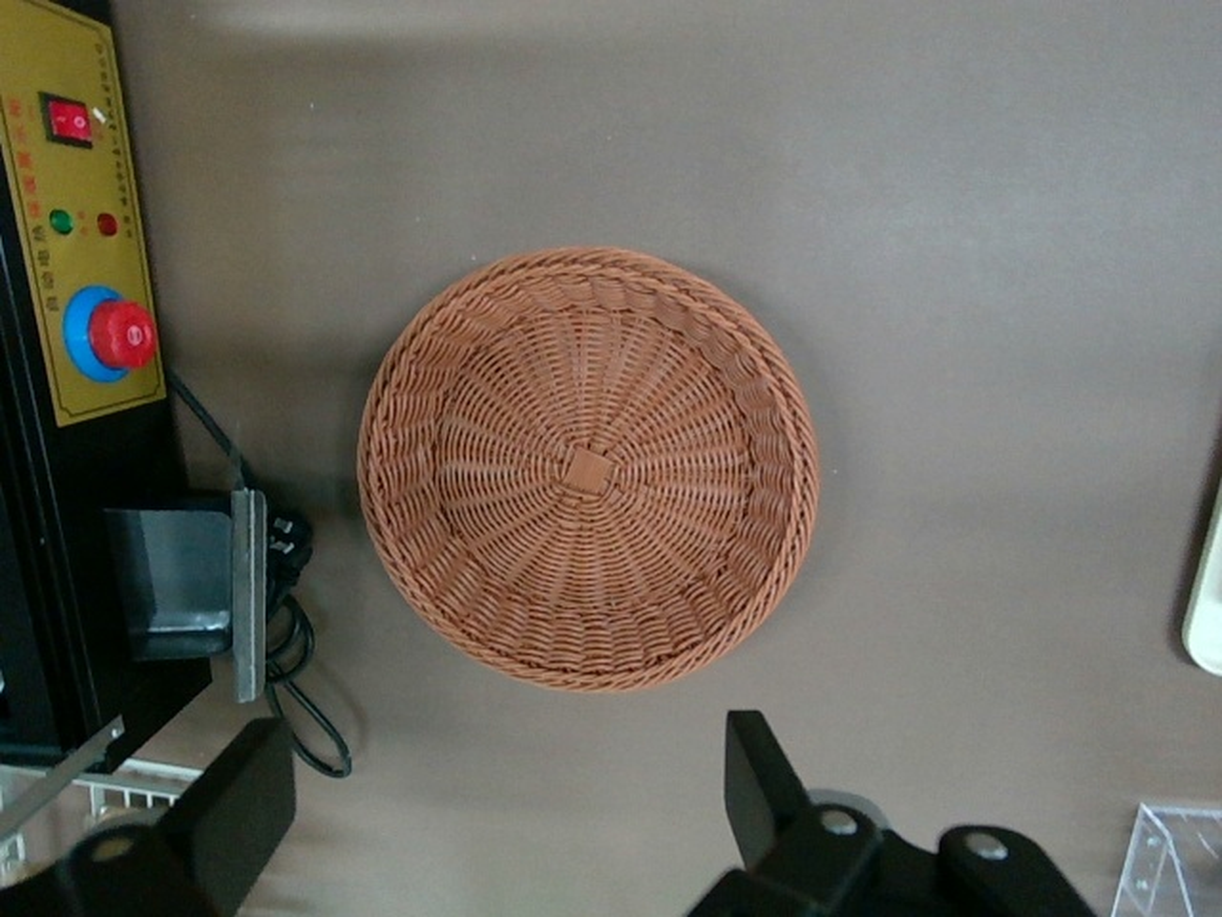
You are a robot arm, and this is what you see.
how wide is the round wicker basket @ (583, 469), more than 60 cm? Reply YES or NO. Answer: NO
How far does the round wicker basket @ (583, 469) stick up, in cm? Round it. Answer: Its top is 6 cm up.
